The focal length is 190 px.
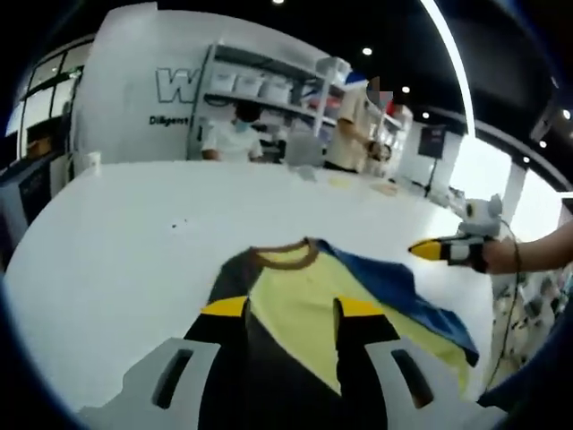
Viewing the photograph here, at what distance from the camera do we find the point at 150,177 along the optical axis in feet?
1.90

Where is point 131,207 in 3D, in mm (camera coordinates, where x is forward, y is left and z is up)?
(346, 394, 20)

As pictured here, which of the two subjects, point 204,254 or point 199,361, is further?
point 204,254

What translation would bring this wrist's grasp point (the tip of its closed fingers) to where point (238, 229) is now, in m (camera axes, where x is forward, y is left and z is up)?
(0.296, 0.116, 0.018)

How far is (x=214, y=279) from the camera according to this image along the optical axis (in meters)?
0.25

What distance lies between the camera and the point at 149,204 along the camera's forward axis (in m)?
0.39

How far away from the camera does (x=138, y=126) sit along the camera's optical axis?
141.4 centimetres

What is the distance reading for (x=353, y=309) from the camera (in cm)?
9.0

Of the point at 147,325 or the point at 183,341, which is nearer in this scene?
the point at 183,341

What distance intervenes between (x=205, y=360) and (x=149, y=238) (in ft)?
1.07

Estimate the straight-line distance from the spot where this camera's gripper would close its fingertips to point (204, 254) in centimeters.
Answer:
22.8

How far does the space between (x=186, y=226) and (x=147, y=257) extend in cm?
13.7

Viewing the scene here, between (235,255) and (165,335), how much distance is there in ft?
0.61

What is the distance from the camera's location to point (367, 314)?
0.273 ft

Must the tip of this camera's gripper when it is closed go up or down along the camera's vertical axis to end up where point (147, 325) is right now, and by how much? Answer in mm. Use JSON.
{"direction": "down", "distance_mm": 70}

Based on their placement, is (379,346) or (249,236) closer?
(379,346)

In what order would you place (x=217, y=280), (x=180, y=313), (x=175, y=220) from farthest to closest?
1. (x=175, y=220)
2. (x=217, y=280)
3. (x=180, y=313)

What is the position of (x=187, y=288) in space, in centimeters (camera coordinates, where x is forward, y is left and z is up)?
(21.5, 13.9, -9.8)

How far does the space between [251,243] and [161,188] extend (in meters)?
0.40

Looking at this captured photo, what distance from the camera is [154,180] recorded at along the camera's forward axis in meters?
0.56

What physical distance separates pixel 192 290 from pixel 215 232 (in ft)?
0.57

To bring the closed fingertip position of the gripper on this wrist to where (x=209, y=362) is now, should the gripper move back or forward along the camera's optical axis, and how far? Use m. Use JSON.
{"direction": "back", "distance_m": 0.078}

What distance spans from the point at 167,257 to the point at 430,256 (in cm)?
42.1

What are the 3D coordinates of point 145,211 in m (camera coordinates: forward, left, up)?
(0.354, 0.344, 0.009)

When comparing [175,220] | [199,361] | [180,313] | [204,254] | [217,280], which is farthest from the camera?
[175,220]

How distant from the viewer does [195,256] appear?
284mm

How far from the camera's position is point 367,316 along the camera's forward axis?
0.268 ft
